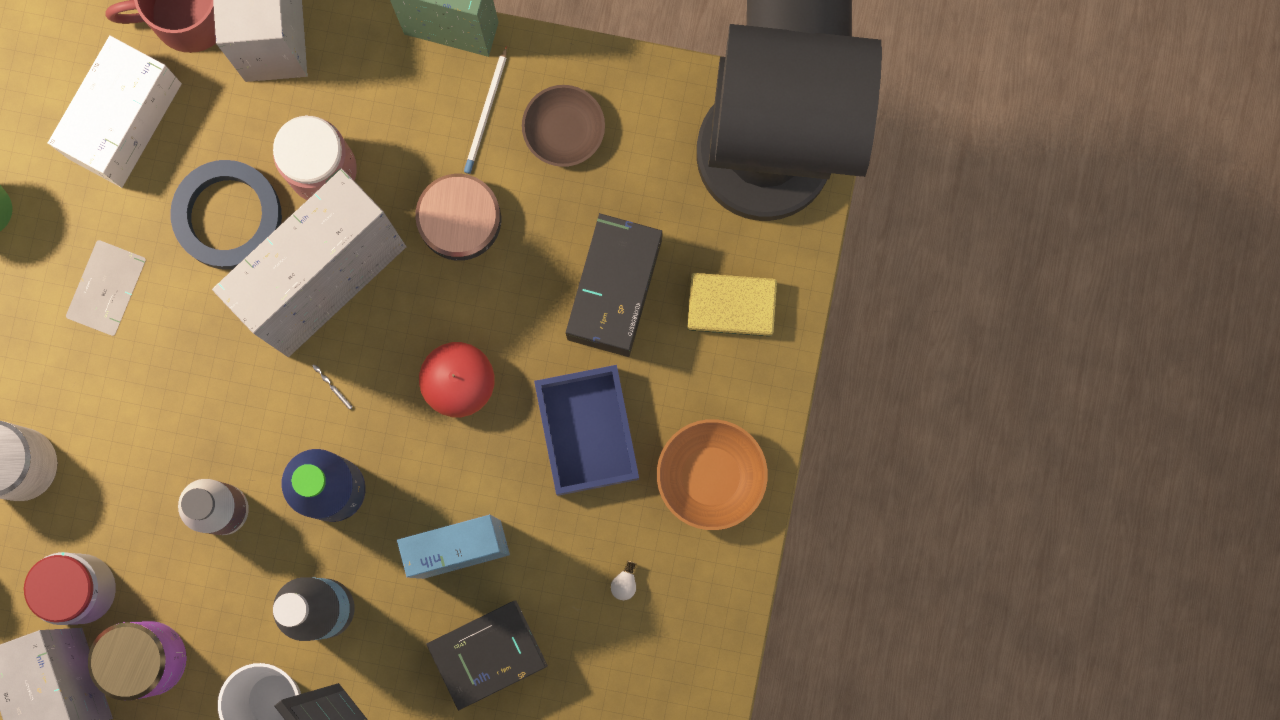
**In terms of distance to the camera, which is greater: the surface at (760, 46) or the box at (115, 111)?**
The box at (115, 111)

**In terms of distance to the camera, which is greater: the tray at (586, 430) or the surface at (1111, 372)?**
The surface at (1111, 372)

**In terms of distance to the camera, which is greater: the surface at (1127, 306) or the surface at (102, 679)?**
The surface at (1127, 306)

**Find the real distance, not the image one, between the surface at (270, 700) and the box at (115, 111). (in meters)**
About 0.60 meters

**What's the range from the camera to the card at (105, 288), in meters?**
About 2.31 meters

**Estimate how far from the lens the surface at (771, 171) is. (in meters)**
About 2.13 meters

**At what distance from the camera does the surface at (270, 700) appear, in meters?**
About 2.26 meters

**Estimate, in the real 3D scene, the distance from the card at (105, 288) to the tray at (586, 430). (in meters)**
About 0.51 meters

